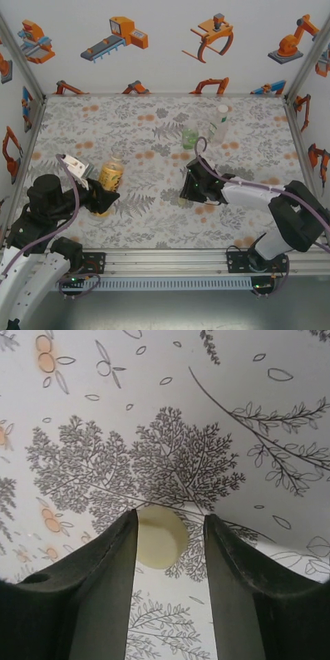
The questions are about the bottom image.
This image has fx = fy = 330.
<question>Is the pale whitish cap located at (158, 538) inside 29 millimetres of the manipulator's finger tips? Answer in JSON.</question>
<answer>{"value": true}</answer>
